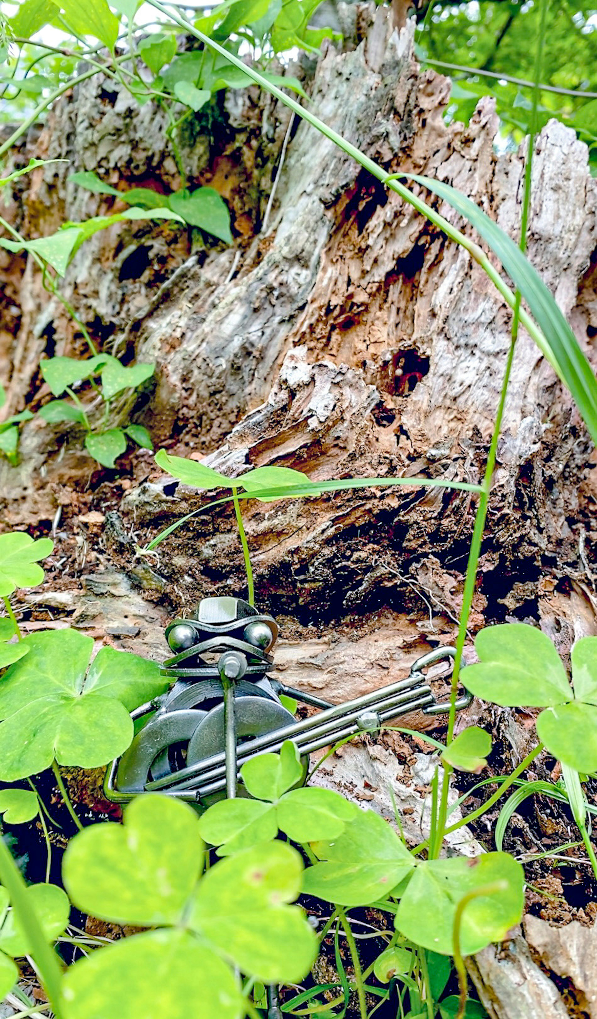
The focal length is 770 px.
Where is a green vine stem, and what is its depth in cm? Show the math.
Pixel: (490, 800)
Opposite edges: (414, 854), (544, 748)
Apparent size = √((544 - 414)² + (854 - 748)²) = 168 px
Physical size ≈ 3.8 cm
Depth = focal length · physical size / apparent size = 770 · 3.8 / 168 = 17.4 cm
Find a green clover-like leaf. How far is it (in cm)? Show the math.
Pixel: (181, 896)
Opposite edges: (71, 841), (316, 943)
Apparent size = √((316 - 71)² + (943 - 841)²) = 265 px
Physical size ≈ 4.0 cm
Depth = focal length · physical size / apparent size = 770 · 4.0 / 265 = 11.6 cm
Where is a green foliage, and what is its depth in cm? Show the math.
Pixel: (244, 480)
Opposite edges: (156, 462), (319, 488)
Apparent size = √((319 - 156)² + (488 - 462)²) = 165 px
Physical size ≈ 4.8 cm
Depth = focal length · physical size / apparent size = 770 · 4.8 / 165 = 22.4 cm
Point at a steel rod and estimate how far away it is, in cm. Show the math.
Pixel: (295, 730)
Opposite edges: (146, 789), (421, 677)
Apparent size = √((421 - 146)² + (789 - 677)²) = 297 px
Physical size ≈ 7.5 cm
Depth = focal length · physical size / apparent size = 770 · 7.5 / 297 = 19.4 cm
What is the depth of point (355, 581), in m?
0.263
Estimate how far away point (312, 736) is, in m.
0.194
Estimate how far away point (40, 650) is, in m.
0.214
